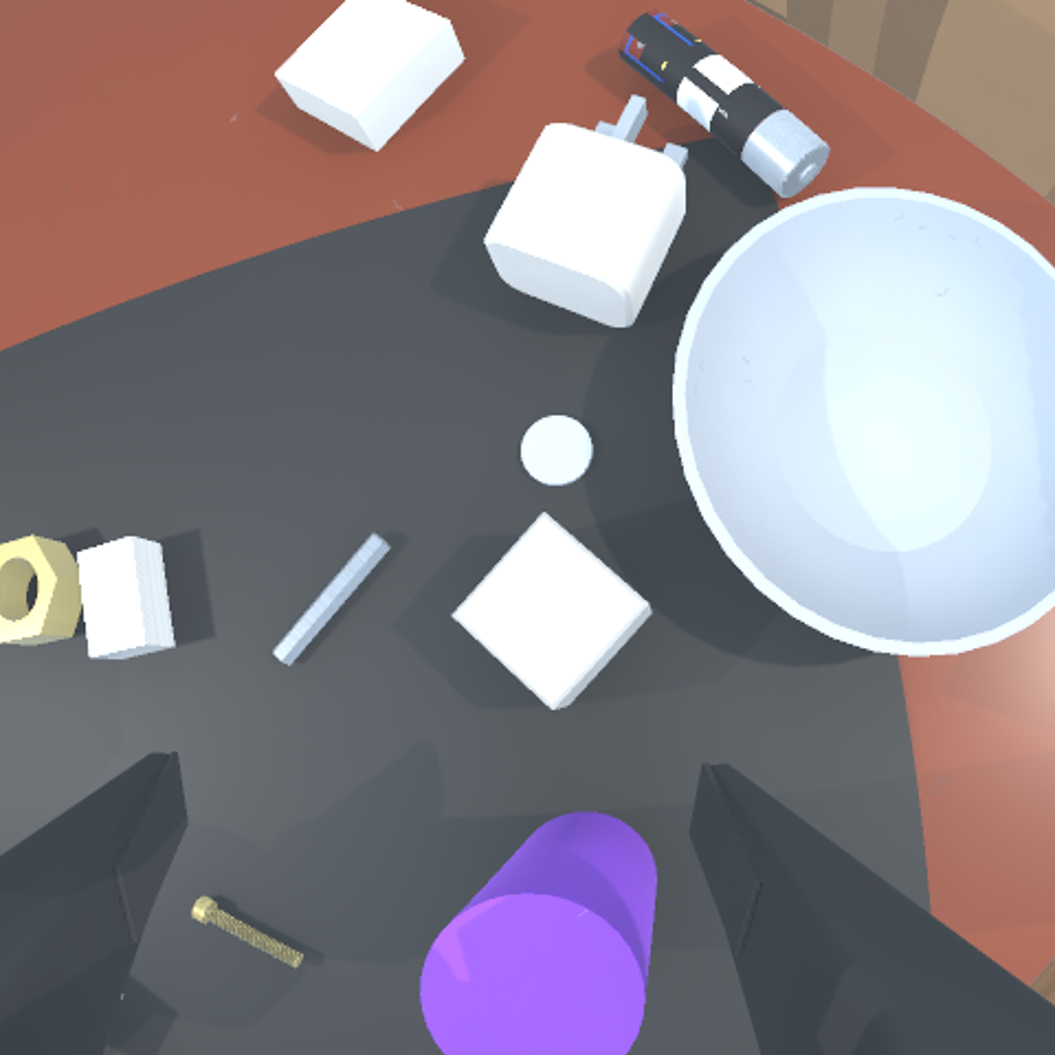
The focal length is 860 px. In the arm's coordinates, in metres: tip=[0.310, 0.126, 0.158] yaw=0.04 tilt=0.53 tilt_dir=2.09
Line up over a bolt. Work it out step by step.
Bolt: at (245, 933)
Spot straight below the gripper: (537, 748)
Offset right in the picture ~ -0.082 m
Offset up in the picture ~ -0.060 m
Picture right, in the arm's axes = (cos(yaw), sin(yaw)) = (cos(0.04), sin(0.04)) = (0.999, 0.040)
Picture up, in the arm's axes = (-sin(yaw), cos(yaw)) = (-0.040, 0.999)
Move = offset right * picture right + offset up * picture up = -0.082 * (0.999, 0.040) + (-0.060) * (-0.040, 0.999) = (-0.080, -0.063) m
Target = tip + move = (0.310, 0.126) + (-0.080, -0.063) = (0.230, 0.063) m
Length of the move = sqrt((-0.080)**2 + (-0.063)**2) = 0.102 m
Lined up before the move (within 0.02 m)? 0.102 >= 0.02, so no
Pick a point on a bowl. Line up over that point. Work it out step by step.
Bowl: at (900, 420)
Spot straight below the gripper: (537, 748)
Offset right in the picture ~ 0.099 m
Offset up in the picture ~ 0.084 m
Picture right, in the arm's axes = (cos(yaw), sin(yaw)) = (cos(0.04), sin(0.04)) = (0.999, 0.040)
Picture up, in the arm's axes = (-sin(yaw), cos(yaw)) = (-0.040, 0.999)
Move = offset right * picture right + offset up * picture up = 0.099 * (0.999, 0.040) + 0.084 * (-0.040, 0.999) = (0.096, 0.088) m
Target = tip + move = (0.310, 0.126) + (0.096, 0.088) = (0.406, 0.214) m
Length of the move = sqrt(0.096**2 + 0.088**2) = 0.130 m
Lined up before the move (within 0.02 m)? 0.130 >= 0.02, so no
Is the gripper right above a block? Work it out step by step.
Block: at (126, 598)
Spot straight below the gripper: (537, 748)
Offset right in the picture ~ -0.119 m
Offset up in the picture ~ 0.038 m
Picture right, in the arm's axes = (cos(yaw), sin(yaw)) = (cos(0.04), sin(0.04)) = (0.999, 0.040)
Picture up, in the arm's axes = (-sin(yaw), cos(yaw)) = (-0.040, 0.999)
Move = offset right * picture right + offset up * picture up = -0.119 * (0.999, 0.040) + 0.038 * (-0.040, 0.999) = (-0.120, 0.033) m
Target = tip + move = (0.310, 0.126) + (-0.120, 0.033) = (0.190, 0.159) m
Length of the move = sqrt((-0.120)**2 + 0.033**2) = 0.124 m
Lined up (within 0.02 m)? 0.124 >= 0.02, so no
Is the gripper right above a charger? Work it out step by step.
Charger: at (592, 218)
Spot straight below the gripper: (537, 748)
Offset right in the picture ~ 0.020 m
Offset up in the picture ~ 0.131 m
Picture right, in the arm's axes = (cos(yaw), sin(yaw)) = (cos(0.04), sin(0.04)) = (0.999, 0.040)
Picture up, in the arm's axes = (-sin(yaw), cos(yaw)) = (-0.040, 0.999)
Move = offset right * picture right + offset up * picture up = 0.020 * (0.999, 0.040) + 0.131 * (-0.040, 0.999) = (0.015, 0.132) m
Target = tip + move = (0.310, 0.126) + (0.015, 0.132) = (0.325, 0.258) m
Length of the move = sqrt(0.015**2 + 0.132**2) = 0.133 m
Lined up (within 0.02 m)? 0.133 >= 0.02, so no
